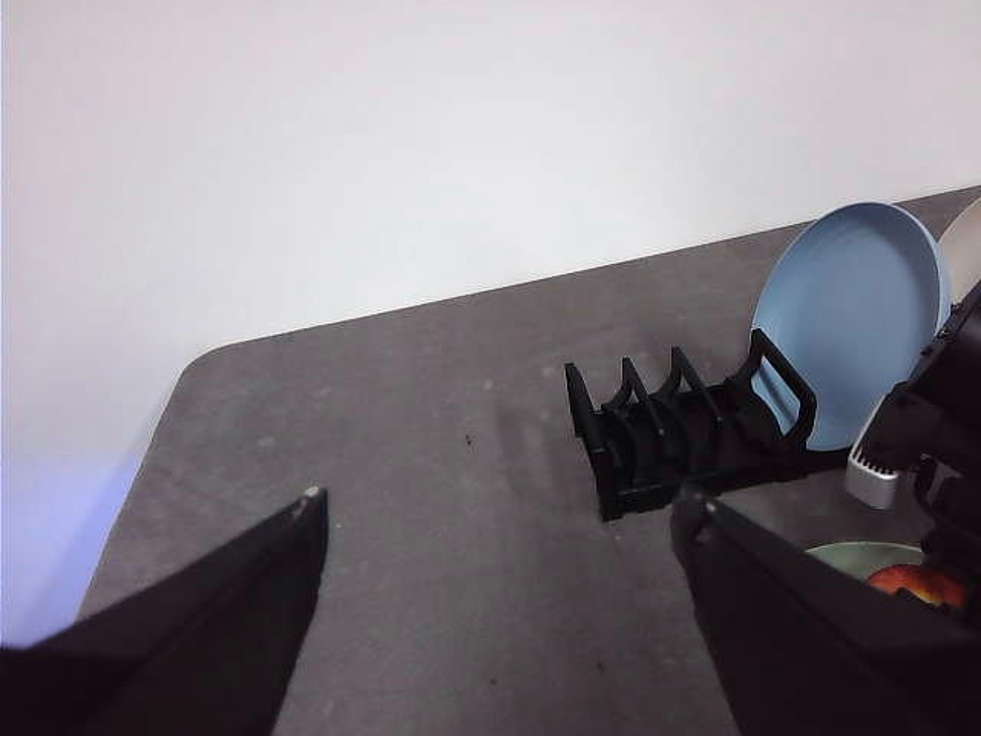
To center on the apple near [928, 583], the arm must translate right.
The forward distance from the fingertips along the approach axis to the apple near [928, 583] is 18.3 cm.
Seen from the wrist camera, the apple near [928, 583] sits off the gripper axis vertically, at 15.7 cm down.
